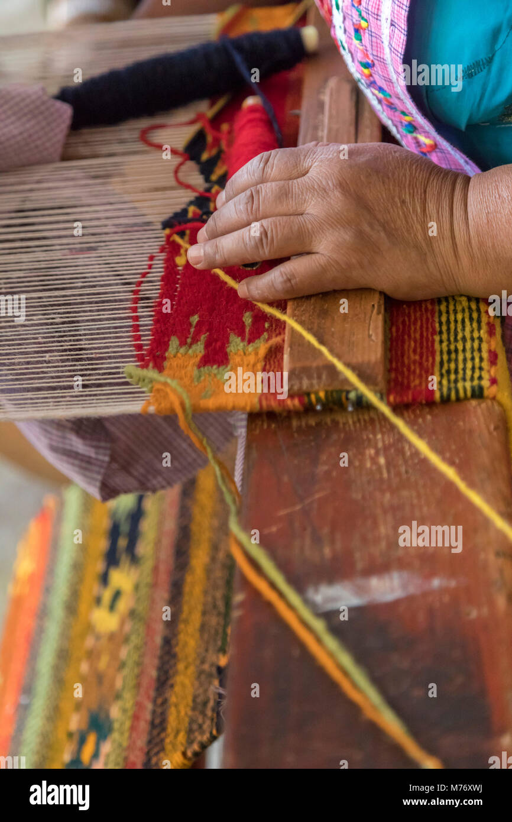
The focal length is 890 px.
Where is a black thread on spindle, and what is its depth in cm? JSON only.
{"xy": [181, 77], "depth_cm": 63.6}
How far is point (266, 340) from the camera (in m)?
0.479
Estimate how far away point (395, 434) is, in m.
0.444
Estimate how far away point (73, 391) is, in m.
0.495
